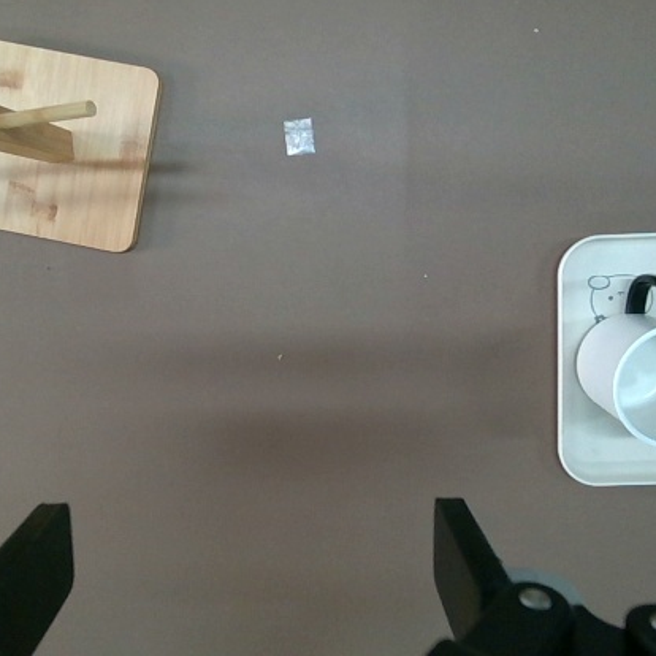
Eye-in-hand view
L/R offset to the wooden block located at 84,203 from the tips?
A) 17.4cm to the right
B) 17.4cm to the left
B
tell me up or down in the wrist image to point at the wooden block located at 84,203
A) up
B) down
A
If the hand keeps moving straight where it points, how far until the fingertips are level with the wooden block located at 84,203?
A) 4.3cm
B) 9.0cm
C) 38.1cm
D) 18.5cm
C
